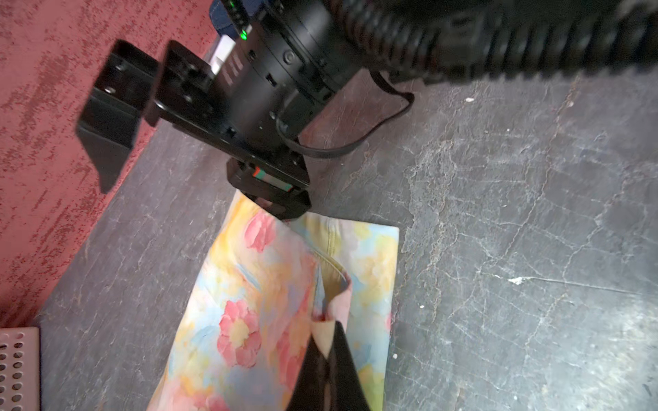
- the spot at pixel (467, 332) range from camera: 0.155 metres
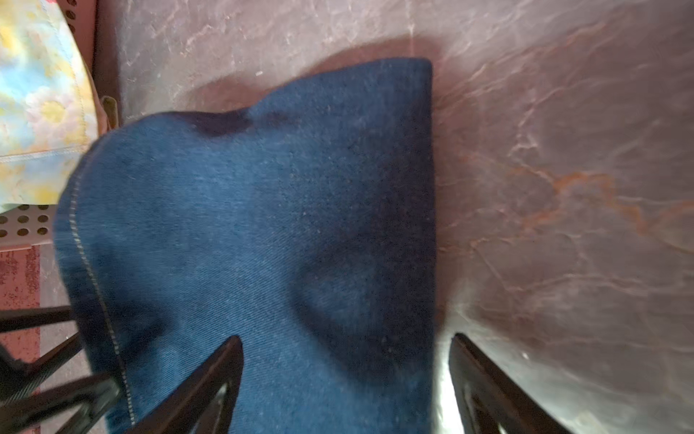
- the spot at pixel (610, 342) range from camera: 0.087 metres
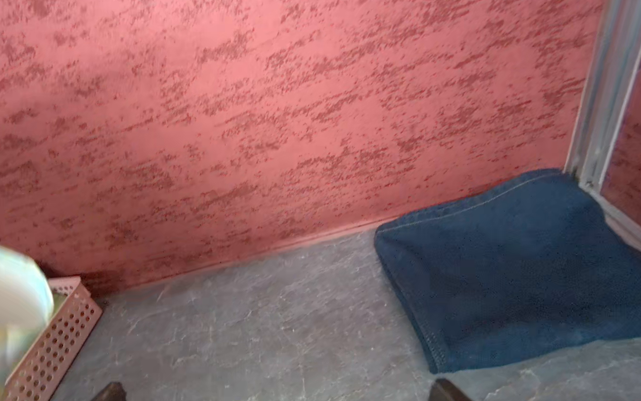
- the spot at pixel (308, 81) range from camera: 0.439 metres
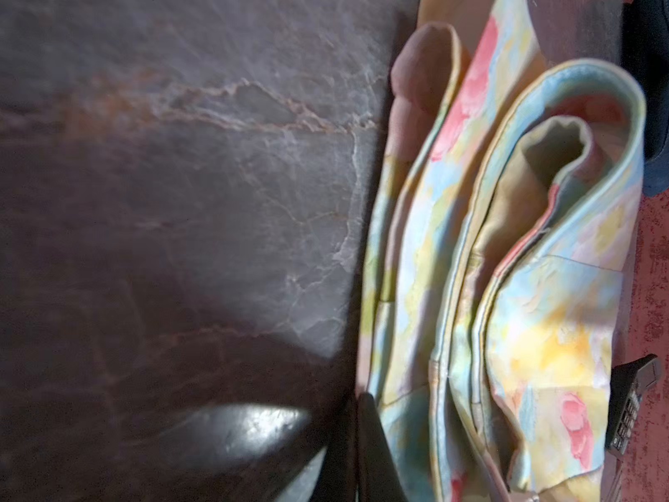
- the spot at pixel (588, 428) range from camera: 0.147 metres
